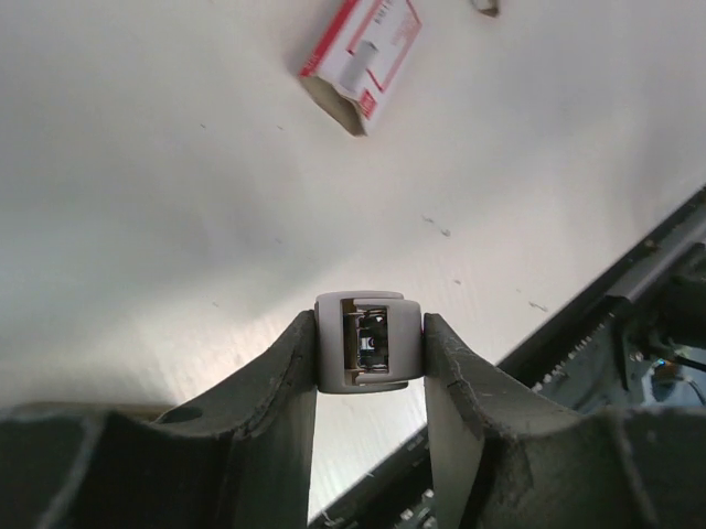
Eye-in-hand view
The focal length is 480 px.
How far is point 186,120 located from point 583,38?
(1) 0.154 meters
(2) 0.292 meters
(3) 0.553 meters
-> (2)
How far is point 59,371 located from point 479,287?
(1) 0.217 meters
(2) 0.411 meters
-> (1)
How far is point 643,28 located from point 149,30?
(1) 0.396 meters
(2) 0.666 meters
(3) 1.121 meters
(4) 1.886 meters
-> (1)
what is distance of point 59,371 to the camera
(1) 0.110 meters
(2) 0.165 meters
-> (2)
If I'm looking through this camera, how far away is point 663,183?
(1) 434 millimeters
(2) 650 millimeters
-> (1)
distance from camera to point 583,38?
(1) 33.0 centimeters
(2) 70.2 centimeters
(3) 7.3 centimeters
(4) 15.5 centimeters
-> (1)
